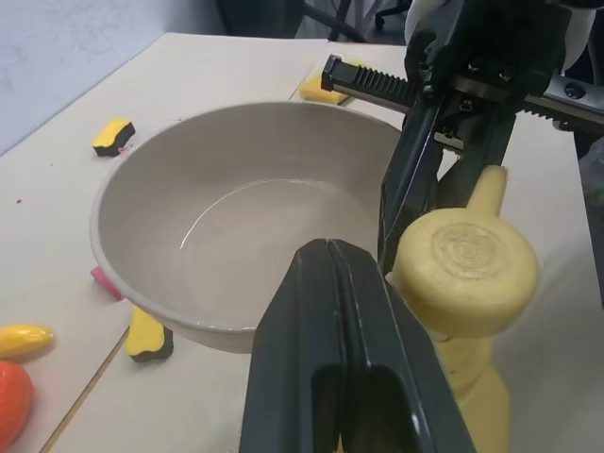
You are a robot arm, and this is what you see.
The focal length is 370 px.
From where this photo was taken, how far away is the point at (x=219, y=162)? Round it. approximately 19 centimeters
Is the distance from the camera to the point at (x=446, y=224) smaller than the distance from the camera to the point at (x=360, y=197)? yes
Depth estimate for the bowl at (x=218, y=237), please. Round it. approximately 19 centimeters
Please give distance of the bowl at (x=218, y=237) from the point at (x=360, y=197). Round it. approximately 8 centimeters
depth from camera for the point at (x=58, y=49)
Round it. approximately 68 centimeters
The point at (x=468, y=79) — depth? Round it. approximately 12 centimeters
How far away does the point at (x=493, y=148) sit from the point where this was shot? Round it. approximately 13 centimeters
